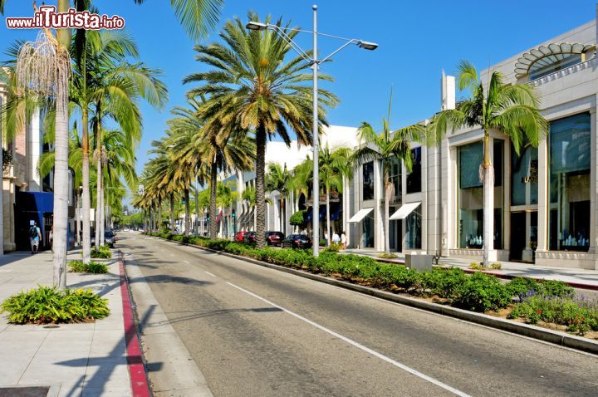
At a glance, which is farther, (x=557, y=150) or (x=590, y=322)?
(x=557, y=150)

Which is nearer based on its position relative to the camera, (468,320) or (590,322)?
(590,322)

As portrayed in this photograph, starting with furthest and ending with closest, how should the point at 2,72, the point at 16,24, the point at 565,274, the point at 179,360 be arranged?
the point at 565,274, the point at 2,72, the point at 16,24, the point at 179,360

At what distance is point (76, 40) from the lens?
15891 mm

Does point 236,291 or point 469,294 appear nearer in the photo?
point 469,294

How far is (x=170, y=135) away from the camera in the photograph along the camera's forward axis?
52.0 meters

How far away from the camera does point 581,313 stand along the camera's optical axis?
953 centimetres

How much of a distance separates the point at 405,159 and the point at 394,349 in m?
23.7

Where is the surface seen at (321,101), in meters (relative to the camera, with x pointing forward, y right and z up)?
(28.41, 1.20, 5.26)

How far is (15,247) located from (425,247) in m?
28.2

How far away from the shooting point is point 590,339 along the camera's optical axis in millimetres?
8750

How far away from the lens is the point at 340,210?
51.4 meters

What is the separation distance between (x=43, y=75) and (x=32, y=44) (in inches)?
26.8

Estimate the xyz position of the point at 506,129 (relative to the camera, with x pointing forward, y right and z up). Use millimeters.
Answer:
(23109, 9156, 3064)

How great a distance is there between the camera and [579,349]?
8.70 m

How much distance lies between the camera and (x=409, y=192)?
124 feet

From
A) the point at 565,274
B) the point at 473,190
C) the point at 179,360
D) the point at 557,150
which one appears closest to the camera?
the point at 179,360

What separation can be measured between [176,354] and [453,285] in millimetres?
6934

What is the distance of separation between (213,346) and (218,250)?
1181 inches

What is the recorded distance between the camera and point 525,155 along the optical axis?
28.7m

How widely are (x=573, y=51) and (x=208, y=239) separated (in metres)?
32.9

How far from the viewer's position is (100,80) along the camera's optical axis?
19859 millimetres

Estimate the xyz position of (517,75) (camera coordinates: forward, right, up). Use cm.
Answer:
(3092, 1294, 729)
